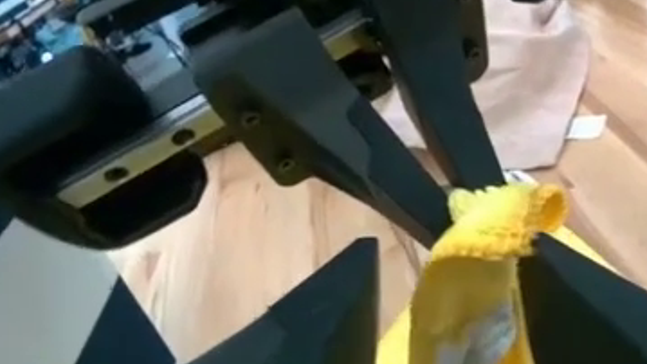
Query: If you counted objects on each side of the photo's vertical midline, which side's count, right or left, would leave out the cloth seen at [527, 91]?
Result: left
Query: Which side of the yellow towel seen at [458, 305] would you tap to send it toward the middle of the picture, right or left?
Result: right
